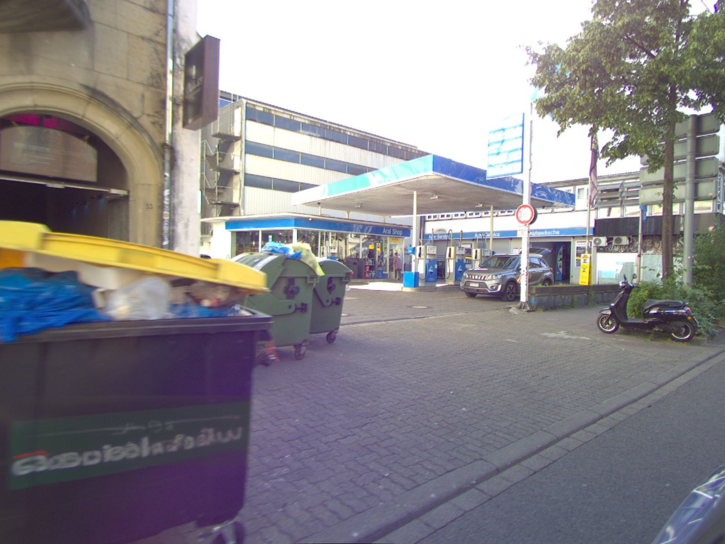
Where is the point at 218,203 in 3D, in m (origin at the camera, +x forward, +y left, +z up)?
(28.79, 9.33, 4.29)

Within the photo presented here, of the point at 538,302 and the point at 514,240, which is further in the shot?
the point at 514,240

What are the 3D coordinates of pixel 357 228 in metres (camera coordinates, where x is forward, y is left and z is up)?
(25.61, 0.31, 2.40)

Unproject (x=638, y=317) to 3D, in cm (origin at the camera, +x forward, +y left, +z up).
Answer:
(1004, -601, -94)

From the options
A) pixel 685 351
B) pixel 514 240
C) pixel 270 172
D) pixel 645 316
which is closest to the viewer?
pixel 685 351

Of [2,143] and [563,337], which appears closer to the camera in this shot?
[2,143]

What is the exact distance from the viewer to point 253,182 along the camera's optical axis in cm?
2941

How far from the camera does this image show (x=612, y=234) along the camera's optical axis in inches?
1197

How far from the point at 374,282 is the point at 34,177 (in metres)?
17.5

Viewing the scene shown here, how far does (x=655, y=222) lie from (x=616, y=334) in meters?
22.6

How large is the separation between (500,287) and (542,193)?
271 inches

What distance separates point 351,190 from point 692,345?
43.3 ft

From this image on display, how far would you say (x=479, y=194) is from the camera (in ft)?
65.9

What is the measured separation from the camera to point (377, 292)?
17.0 meters

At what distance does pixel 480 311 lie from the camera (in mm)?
12215

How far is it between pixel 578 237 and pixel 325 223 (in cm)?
1878

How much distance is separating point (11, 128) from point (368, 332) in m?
6.40

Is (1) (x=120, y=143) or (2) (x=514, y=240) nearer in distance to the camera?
(1) (x=120, y=143)

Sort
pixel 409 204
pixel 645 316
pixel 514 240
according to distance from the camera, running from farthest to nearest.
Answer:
pixel 514 240 → pixel 409 204 → pixel 645 316

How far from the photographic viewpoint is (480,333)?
30.4 ft

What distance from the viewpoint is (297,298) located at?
20.5 ft

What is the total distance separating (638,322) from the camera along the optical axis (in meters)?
9.63

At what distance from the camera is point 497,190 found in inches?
754
